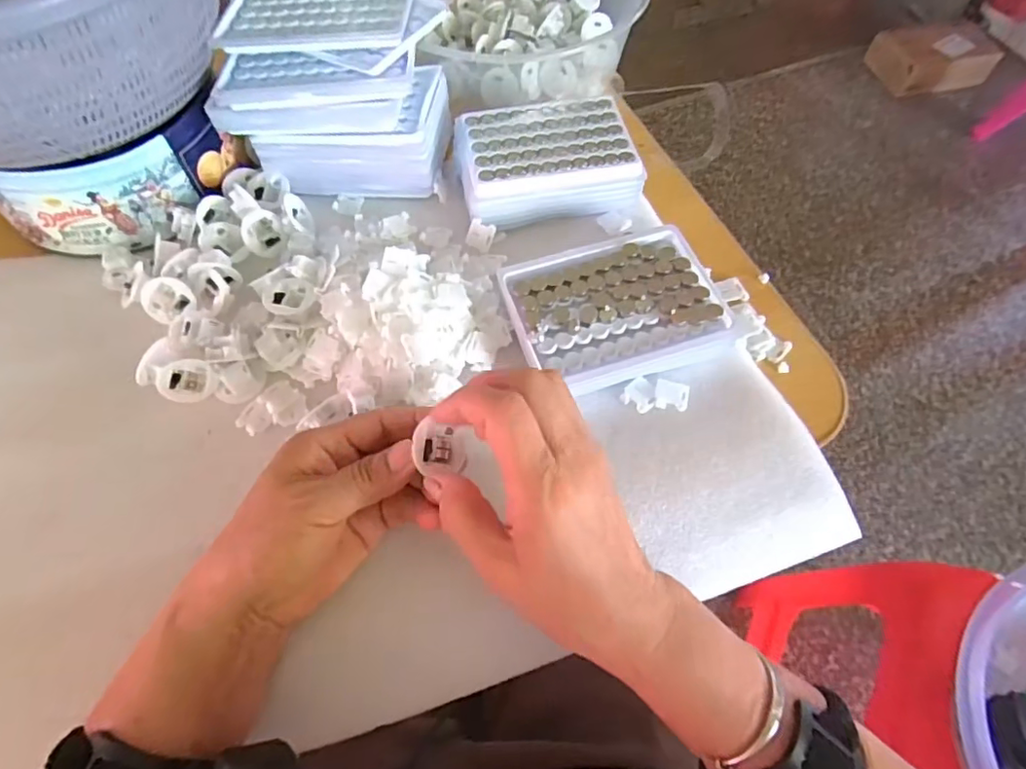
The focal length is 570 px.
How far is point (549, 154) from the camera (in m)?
0.418
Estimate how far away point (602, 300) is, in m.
0.355
